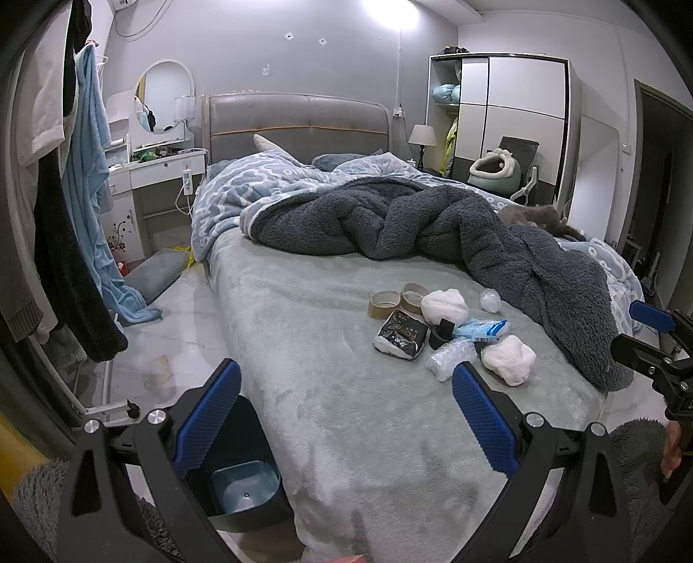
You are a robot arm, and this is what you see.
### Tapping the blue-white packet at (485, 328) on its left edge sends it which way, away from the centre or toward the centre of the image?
away from the centre

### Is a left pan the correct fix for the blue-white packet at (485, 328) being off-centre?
no

